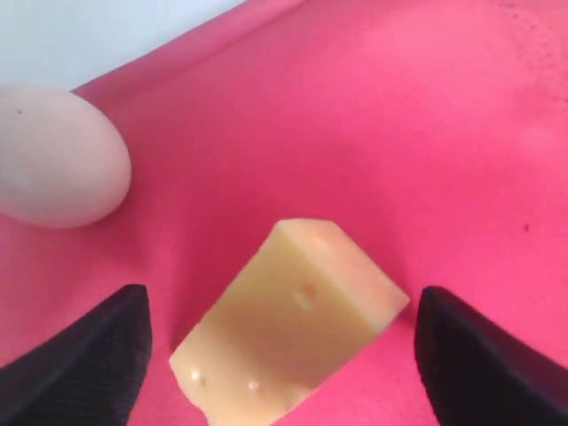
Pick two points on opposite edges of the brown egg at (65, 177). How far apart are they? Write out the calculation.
Actual size ≈ 4.1 cm
Opposite edges: (65, 91), (65, 227)
Size in the image = 227 - 91 = 136 px
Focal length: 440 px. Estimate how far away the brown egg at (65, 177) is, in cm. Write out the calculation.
Distance from the camera = focal length · actual size / size in the image = 440 · 4.1 / 136 = 13.3 cm
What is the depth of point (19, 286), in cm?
14.4
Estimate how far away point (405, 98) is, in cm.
14.5
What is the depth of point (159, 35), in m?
0.179
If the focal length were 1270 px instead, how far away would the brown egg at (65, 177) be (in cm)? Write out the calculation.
Distance from the camera = focal length · actual size / size in the image = 1270 · 4.1 / 136 = 38.3 cm
